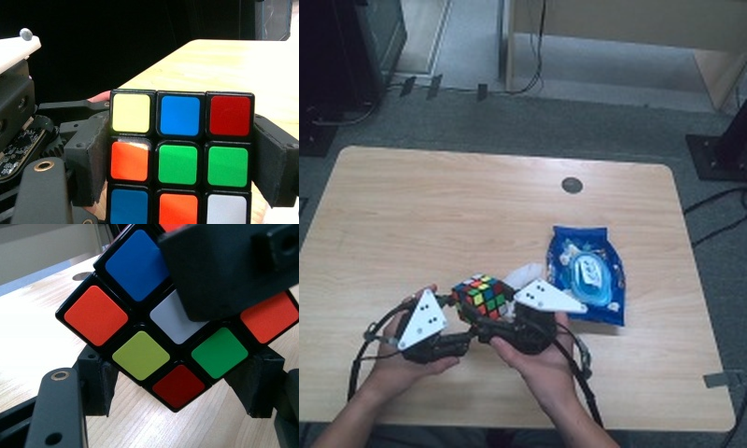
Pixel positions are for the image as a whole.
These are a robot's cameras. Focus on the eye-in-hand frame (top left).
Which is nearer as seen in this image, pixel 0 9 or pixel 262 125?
pixel 262 125

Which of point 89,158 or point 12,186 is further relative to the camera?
point 12,186

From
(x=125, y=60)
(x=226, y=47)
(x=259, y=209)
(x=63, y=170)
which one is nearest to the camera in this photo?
(x=63, y=170)

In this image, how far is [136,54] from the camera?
1151 millimetres

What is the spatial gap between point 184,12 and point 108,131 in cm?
142.2

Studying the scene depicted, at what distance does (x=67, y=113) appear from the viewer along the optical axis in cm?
14.9

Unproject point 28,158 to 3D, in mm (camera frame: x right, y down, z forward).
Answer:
(-69, 26, 118)

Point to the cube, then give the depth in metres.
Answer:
[181,162], 0.079 metres

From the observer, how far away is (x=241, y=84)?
0.353 meters

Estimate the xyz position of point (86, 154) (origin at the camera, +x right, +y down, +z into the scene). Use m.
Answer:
(-0.020, 0.013, 0.065)

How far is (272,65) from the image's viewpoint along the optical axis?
37.1 centimetres

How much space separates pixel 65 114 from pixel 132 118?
0.087 metres

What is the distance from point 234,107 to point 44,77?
0.935 metres

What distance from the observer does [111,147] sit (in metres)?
0.081

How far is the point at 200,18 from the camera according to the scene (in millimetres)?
1334

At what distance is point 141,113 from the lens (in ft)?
0.265

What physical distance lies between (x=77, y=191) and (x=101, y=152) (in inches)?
0.60

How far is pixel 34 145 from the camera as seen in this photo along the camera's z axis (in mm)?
123
